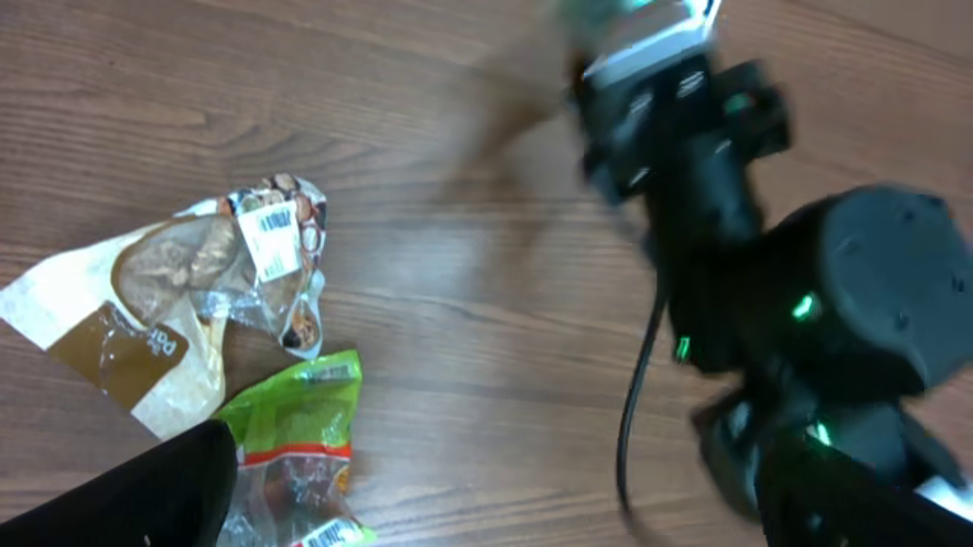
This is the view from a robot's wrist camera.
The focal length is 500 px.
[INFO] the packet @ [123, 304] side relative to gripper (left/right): Left.
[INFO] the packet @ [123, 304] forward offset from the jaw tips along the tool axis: 22.0 cm.
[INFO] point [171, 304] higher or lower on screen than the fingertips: Higher.
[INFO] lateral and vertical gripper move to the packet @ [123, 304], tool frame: 25.0 cm to the left, 9.3 cm down.
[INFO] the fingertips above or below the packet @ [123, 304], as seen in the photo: Below.
